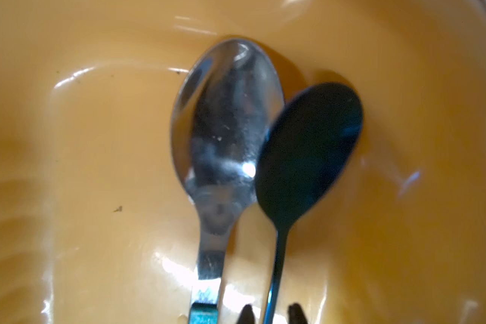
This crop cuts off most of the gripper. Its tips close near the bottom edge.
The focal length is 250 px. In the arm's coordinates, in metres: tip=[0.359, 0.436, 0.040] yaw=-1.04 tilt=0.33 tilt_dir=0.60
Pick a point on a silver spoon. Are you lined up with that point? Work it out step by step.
Silver spoon: pixel (226, 124)
Where the gripper would land: (268, 290)
Offset right in the image ≈ -0.014 m
Offset up in the image ≈ 0.066 m
Image right, in the arm's axes = (cos(yaw), sin(yaw)) = (cos(-1.04), sin(-1.04)) = (0.506, -0.862)
Image up, in the arm's axes = (-sin(yaw), cos(yaw)) = (0.862, 0.506)
Move = offset right × image right + offset up × image up = -0.014 × (0.506, -0.862) + 0.066 × (0.862, 0.506) = (0.050, 0.045) m
Goal = tip + move = (0.359, 0.436) + (0.050, 0.045) = (0.409, 0.481) m
Distance to move = √(0.050² + 0.045²) = 0.067 m
Lined up (within 0.02 m)? 0.067 ≥ 0.02, so no
